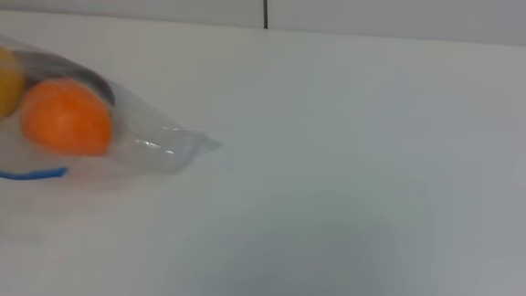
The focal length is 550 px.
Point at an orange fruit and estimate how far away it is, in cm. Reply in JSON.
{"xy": [66, 119], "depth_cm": 48.3}
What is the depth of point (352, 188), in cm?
52.1
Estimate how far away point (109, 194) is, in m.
0.511
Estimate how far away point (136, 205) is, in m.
0.503
